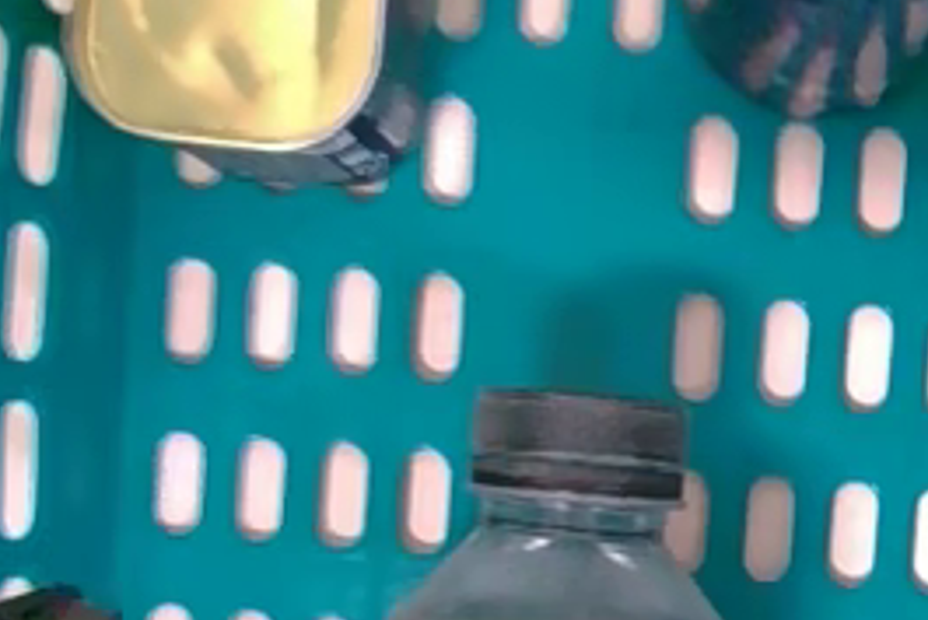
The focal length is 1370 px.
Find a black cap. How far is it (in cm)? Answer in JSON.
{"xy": [537, 439], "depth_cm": 23.9}
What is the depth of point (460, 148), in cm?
29.4
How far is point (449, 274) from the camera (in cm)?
29.5
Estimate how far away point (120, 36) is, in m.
0.244
